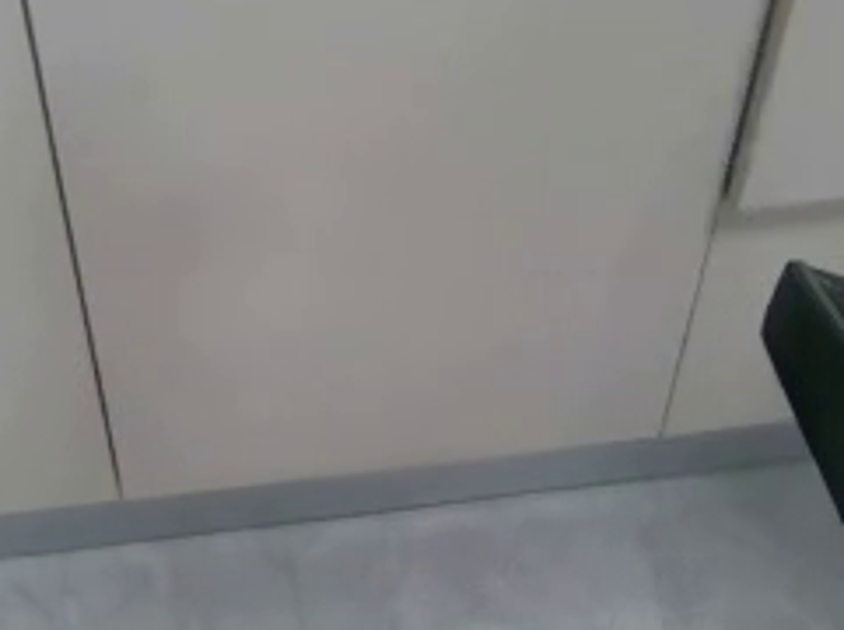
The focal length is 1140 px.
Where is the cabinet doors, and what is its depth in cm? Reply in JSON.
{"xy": [376, 103], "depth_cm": 64.5}
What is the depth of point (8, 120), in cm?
62.1
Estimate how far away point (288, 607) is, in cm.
93.8
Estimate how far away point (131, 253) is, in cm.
69.5
